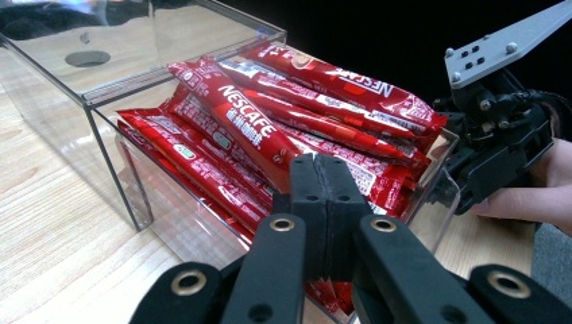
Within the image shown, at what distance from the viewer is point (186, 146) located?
148 mm

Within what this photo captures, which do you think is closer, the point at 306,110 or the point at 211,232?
the point at 211,232

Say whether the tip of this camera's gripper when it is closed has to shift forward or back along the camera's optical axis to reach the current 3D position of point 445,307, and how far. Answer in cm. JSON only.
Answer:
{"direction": "back", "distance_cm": 6.6}

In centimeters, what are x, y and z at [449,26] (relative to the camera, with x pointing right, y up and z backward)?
(19.3, 16.1, -34.3)

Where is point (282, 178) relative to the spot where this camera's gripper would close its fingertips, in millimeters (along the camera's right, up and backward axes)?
(-11, 1, -1)

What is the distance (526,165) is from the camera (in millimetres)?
202

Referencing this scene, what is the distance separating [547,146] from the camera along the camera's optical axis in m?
0.200

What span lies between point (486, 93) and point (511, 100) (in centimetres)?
1.5

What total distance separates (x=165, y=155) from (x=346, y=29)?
0.366 meters

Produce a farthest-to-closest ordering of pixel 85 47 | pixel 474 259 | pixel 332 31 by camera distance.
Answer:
pixel 332 31
pixel 85 47
pixel 474 259

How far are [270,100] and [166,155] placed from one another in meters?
0.066

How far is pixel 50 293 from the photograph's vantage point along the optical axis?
6.98 inches

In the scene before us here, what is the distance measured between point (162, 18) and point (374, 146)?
10.93 inches

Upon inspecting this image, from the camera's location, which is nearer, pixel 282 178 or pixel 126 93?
pixel 282 178

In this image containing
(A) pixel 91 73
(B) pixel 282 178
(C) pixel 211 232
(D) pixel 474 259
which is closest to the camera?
(B) pixel 282 178

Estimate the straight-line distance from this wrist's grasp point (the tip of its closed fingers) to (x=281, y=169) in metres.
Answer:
0.012

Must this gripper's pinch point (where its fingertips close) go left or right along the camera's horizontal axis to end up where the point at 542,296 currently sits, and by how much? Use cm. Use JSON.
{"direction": "right", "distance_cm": 3.6}

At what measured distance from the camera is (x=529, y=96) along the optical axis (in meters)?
0.178

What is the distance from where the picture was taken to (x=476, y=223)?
10.38 inches

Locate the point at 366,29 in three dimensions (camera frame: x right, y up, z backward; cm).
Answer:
(11.1, 18.5, -40.5)

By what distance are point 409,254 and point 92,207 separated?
0.778 ft

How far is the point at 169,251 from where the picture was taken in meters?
0.207

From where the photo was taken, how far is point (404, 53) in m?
0.390

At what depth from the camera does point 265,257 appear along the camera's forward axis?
6.0 centimetres

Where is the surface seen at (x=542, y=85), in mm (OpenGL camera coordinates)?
(283, 84, -320)

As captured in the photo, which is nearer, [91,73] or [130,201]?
[130,201]

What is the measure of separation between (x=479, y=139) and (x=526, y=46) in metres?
0.065
